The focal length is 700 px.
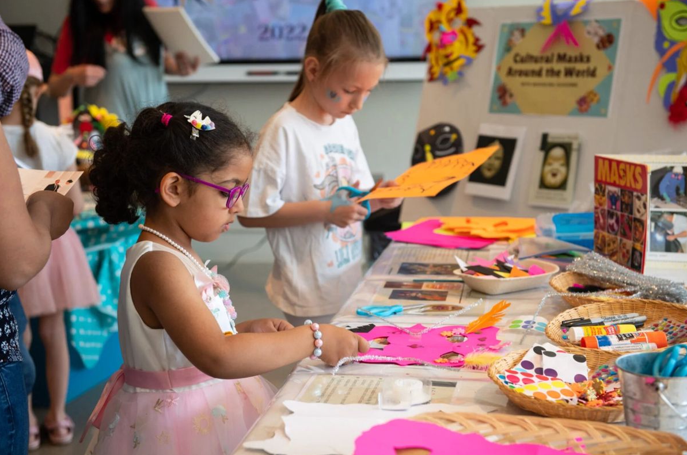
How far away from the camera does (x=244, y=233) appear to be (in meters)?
5.36

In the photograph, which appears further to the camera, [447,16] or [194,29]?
[194,29]

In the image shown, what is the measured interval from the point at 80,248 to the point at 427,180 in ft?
4.48

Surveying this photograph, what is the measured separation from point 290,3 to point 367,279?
11.7 ft

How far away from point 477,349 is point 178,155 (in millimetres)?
544

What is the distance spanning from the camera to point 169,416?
104cm

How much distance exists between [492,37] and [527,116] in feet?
0.99

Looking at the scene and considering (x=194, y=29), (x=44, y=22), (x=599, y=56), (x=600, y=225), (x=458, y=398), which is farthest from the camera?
(x=44, y=22)

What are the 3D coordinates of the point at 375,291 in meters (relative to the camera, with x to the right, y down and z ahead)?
(0.07, 0.13, 1.46)

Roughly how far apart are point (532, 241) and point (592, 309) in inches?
23.1

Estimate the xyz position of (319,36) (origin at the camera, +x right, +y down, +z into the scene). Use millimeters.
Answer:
(-60, -477, 1753)

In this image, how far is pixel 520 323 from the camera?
3.97 feet

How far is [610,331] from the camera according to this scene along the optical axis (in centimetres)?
104

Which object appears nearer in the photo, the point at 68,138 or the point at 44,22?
the point at 68,138

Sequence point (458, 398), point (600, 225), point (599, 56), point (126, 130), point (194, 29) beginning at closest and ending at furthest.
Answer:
point (458, 398) < point (126, 130) < point (600, 225) < point (599, 56) < point (194, 29)

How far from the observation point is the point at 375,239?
12.1 ft

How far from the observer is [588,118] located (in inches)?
87.3

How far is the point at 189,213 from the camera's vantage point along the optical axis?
108 centimetres

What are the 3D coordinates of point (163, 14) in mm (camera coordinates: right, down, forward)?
(-811, -965, 3170)

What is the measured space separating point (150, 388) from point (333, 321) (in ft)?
1.13

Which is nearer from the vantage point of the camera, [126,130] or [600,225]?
[126,130]

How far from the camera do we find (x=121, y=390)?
111 centimetres

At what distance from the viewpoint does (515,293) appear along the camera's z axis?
4.66 feet
